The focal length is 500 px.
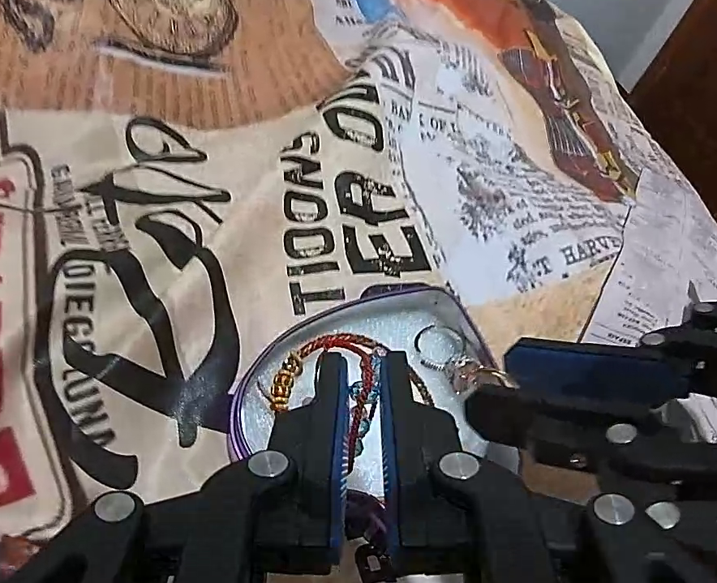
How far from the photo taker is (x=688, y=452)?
8.8 centimetres

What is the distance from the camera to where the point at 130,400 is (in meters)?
0.158

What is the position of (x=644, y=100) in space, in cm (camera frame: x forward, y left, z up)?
(178.1, -123.9, 79.6)

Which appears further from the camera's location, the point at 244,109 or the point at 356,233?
the point at 244,109

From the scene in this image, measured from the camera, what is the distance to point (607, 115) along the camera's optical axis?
0.455 meters

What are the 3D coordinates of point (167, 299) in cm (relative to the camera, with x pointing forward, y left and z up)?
(17.5, 7.0, -0.4)

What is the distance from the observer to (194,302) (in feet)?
0.592

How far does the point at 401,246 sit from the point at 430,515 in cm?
17.2

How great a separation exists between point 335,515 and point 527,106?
38.4cm

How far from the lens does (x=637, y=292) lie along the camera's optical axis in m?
0.226

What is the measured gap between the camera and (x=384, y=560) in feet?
0.532

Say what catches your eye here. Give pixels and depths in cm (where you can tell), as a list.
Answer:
- silver heart-shaped tray [407, 325]: 19.0 cm
- printed newspaper-pattern cloth [42, 207]

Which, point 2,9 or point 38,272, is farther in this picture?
point 2,9

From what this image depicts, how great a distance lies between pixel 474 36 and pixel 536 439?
47.6cm

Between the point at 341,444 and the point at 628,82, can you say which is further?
the point at 628,82

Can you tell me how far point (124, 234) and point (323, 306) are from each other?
3.63 inches

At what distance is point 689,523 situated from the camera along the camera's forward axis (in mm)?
69

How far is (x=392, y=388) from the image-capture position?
108 mm
